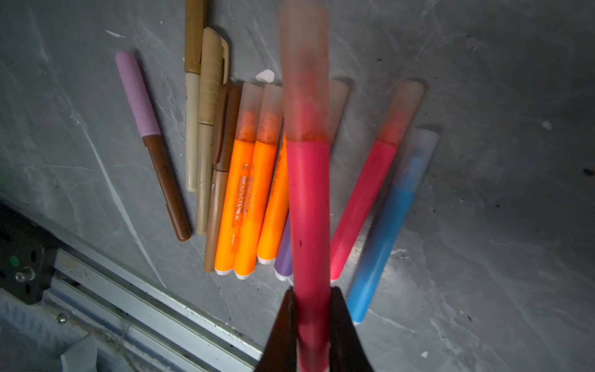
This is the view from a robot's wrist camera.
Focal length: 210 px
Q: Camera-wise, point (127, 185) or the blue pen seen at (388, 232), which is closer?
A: the blue pen seen at (388, 232)
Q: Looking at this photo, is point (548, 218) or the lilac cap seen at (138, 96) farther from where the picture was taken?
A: the lilac cap seen at (138, 96)
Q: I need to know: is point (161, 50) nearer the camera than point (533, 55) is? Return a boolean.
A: false
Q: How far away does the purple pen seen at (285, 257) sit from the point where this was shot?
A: approximately 14.8 cm
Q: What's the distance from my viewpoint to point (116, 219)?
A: approximately 18.4 cm
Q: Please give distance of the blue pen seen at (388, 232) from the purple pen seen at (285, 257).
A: approximately 7.2 cm
